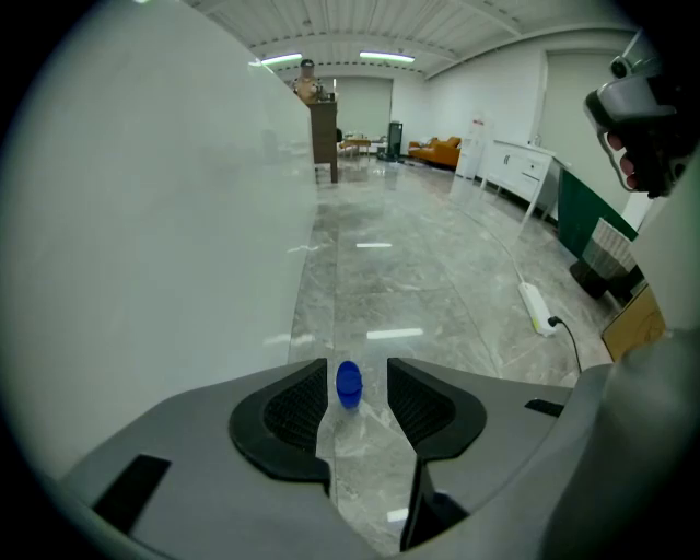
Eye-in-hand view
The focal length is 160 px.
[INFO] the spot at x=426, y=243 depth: 72.1 cm
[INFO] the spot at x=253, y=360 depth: 21.3 cm
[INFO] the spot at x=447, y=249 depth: 69.2 cm
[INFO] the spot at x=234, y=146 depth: 15.7 cm
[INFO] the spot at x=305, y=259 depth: 62.8 cm
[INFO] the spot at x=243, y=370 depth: 18.3 cm
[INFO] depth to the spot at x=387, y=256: 64.5 cm
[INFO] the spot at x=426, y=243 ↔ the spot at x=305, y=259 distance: 53.3 cm
